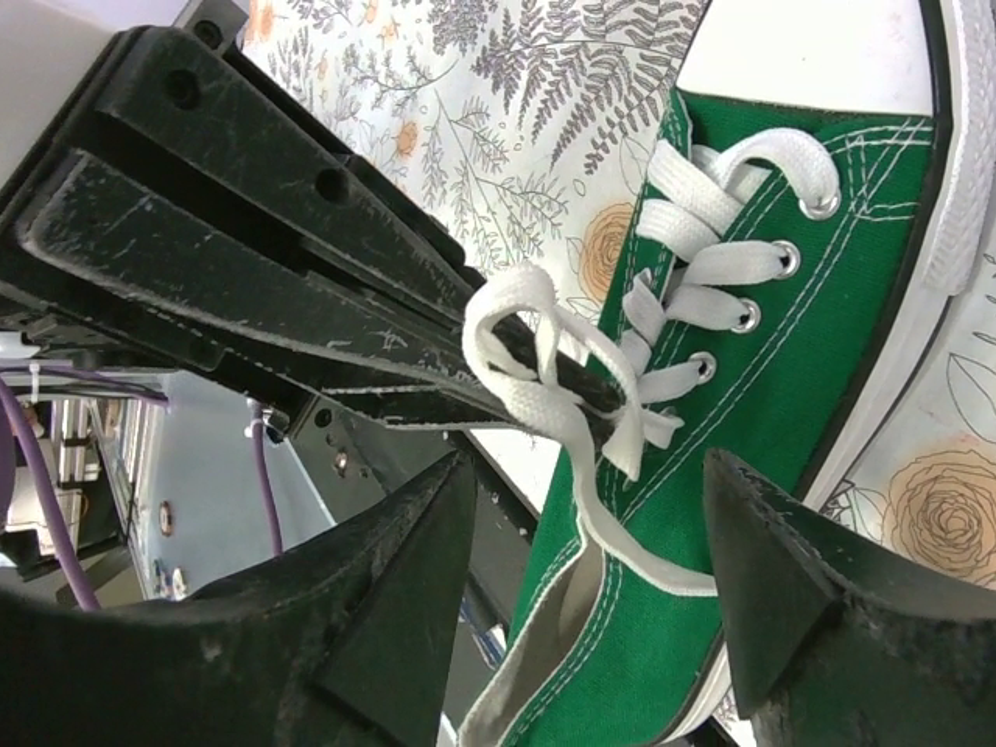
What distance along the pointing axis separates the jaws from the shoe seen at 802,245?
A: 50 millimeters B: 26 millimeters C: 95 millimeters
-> A: 50 millimeters
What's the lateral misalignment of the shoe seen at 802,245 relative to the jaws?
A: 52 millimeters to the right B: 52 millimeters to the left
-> A: 52 millimeters to the right
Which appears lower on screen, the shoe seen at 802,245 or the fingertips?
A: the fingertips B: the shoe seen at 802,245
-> A: the fingertips
